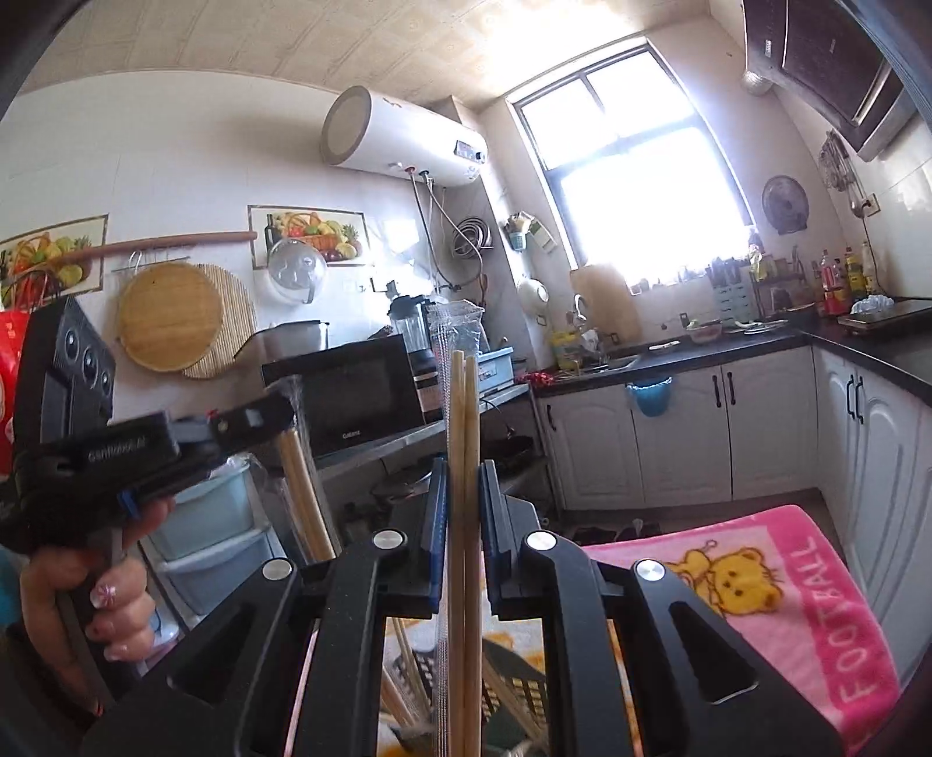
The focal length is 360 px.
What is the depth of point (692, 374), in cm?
117.3
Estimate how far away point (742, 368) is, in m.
1.036
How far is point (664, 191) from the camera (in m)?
1.591
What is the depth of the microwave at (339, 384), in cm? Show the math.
Physical size ~ 25.4 cm
Endpoints: (330, 349), (356, 445)
Size in the image = sqrt((356 - 330)**2 + (445 - 349)**2) = 99 px
Depth = focal length * physical size / size in the image = 360 * 25.4 / 99 = 92.4 cm
